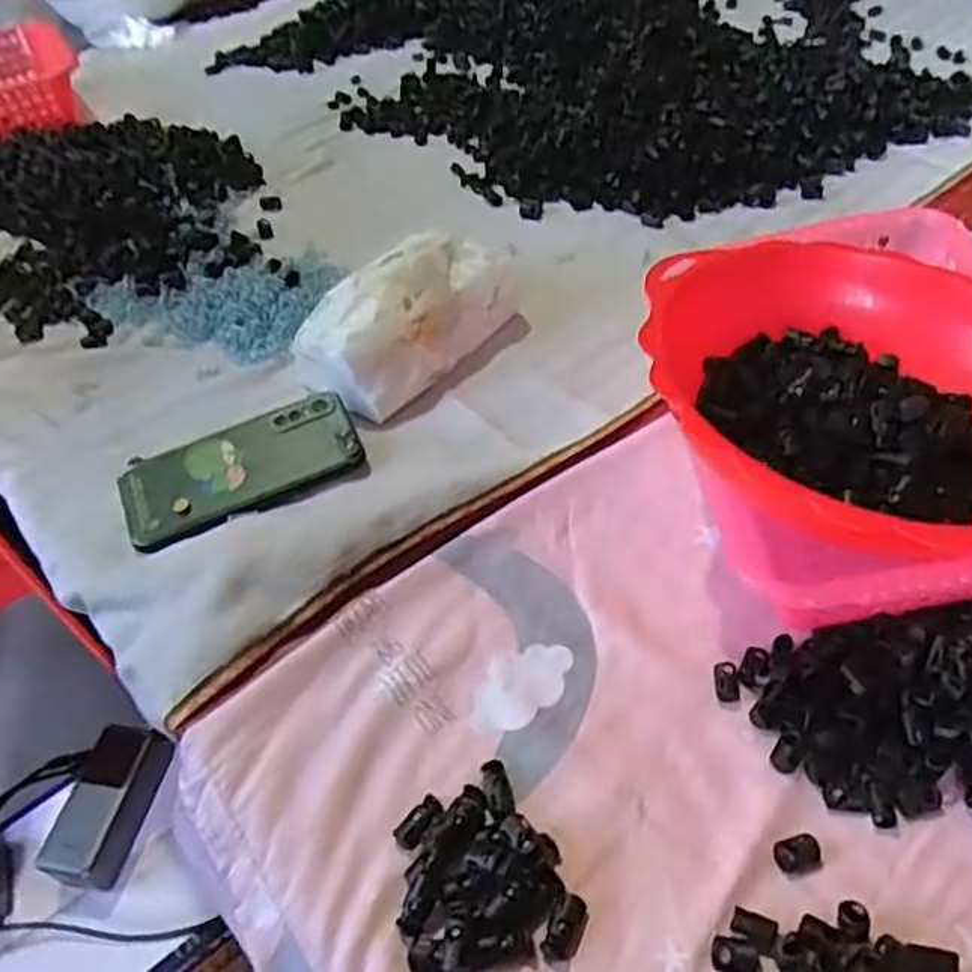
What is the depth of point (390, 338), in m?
0.614
